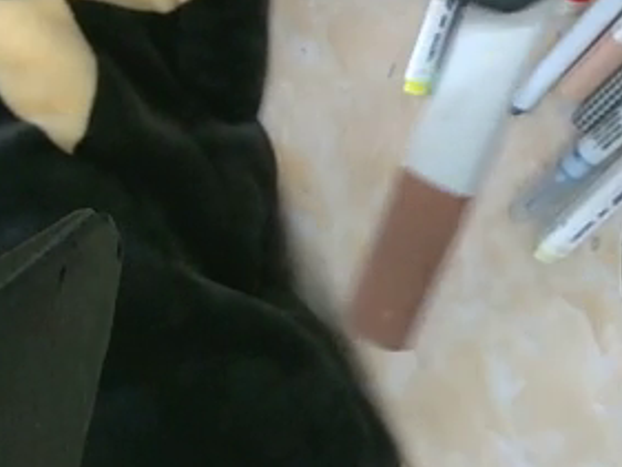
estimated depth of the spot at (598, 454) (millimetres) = 367
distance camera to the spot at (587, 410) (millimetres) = 366
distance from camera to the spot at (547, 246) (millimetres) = 351
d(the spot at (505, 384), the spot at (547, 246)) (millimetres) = 71
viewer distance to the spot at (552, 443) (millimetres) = 383
